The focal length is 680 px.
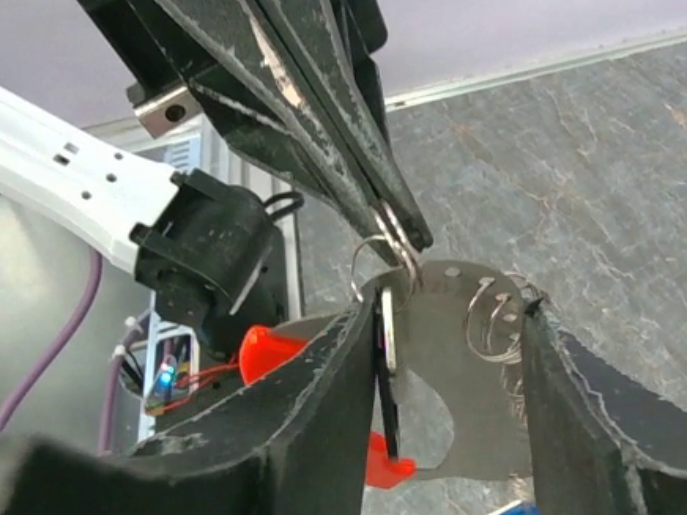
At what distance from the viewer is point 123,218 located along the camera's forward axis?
44.3 centimetres

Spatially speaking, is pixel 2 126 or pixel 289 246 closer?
pixel 2 126

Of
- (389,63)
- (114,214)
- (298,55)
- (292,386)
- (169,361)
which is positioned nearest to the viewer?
(292,386)

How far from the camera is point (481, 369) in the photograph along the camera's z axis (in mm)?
159

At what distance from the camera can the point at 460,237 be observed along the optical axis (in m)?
0.57

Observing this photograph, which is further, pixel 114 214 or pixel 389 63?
pixel 389 63

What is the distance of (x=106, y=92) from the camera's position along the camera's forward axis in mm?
761

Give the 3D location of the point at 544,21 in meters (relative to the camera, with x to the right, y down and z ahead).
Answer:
(0.223, -0.263, 0.723)

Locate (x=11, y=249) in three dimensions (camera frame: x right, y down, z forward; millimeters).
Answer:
(-306, -8, 696)

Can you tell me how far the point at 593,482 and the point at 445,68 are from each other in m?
0.74

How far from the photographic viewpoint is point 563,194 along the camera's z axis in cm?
57.5

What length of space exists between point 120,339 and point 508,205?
342mm

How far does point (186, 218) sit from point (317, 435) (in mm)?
384

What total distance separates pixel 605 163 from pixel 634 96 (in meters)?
0.09

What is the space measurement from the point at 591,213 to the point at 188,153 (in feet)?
1.33

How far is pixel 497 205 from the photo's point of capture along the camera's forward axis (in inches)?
23.05

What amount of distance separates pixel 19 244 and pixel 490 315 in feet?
2.10

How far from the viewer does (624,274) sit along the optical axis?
0.51 metres

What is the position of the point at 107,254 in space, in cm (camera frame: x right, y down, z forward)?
(-14.6, -0.3, 46.1)

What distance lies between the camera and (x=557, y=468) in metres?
0.09

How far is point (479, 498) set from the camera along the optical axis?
44.0 centimetres

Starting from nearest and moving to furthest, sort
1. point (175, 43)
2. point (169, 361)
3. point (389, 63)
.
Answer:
point (175, 43), point (169, 361), point (389, 63)

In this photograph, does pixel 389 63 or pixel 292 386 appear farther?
pixel 389 63
